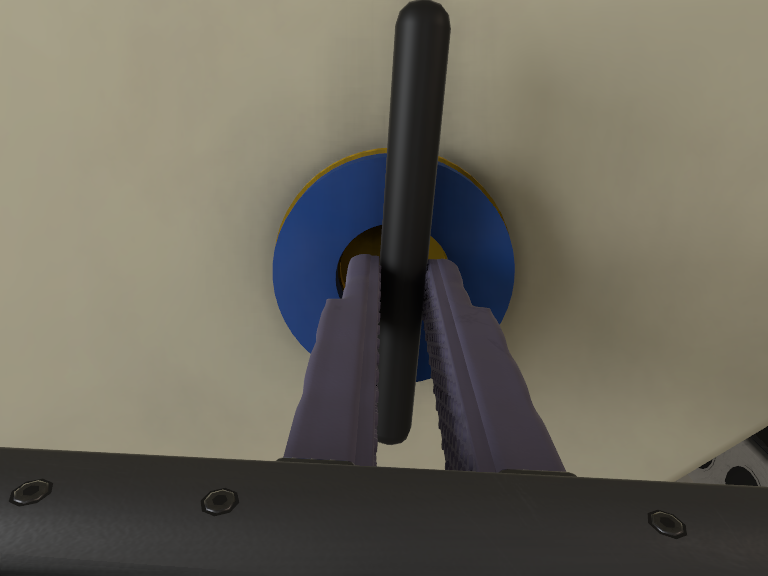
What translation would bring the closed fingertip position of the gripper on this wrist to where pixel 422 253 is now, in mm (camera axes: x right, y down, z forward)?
(7, -12, -13)

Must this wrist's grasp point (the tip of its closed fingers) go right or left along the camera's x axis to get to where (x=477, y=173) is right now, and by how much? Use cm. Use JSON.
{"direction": "right", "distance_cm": 3.4}

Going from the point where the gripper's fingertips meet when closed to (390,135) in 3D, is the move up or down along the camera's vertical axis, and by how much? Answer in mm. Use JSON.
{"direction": "up", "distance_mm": 51}

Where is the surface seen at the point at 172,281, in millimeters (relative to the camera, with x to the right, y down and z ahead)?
(-99, -3, 252)

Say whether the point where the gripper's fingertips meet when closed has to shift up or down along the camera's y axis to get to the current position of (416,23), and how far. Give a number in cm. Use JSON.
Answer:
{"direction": "up", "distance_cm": 8.1}

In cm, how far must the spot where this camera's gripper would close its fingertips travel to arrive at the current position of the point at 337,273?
3.6

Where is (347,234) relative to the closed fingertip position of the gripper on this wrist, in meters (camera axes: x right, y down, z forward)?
(-0.021, -0.021, 0.007)

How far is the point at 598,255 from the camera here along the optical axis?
0.248 meters

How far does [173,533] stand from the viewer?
0.211ft

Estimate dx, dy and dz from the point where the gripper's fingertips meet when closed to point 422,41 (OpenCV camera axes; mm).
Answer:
(5, -76, -41)

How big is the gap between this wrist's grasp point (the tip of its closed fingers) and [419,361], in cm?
4.4

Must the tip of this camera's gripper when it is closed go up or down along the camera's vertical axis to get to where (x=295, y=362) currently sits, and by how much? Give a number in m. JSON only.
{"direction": "down", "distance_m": 0.038}

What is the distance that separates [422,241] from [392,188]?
0.022 metres

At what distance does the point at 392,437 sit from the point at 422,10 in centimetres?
15.8

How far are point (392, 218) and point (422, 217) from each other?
11 mm

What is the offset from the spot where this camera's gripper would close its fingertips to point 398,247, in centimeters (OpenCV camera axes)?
(-0.2, -1.4, -1.6)

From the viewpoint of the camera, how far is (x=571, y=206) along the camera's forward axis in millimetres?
239

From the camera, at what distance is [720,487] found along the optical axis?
7.8cm

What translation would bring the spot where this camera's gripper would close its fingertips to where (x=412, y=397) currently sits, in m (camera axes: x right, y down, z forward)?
(0.005, 0.046, 0.011)

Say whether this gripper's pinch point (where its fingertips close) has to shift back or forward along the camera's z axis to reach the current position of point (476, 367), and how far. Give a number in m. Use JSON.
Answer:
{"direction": "back", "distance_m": 0.082}
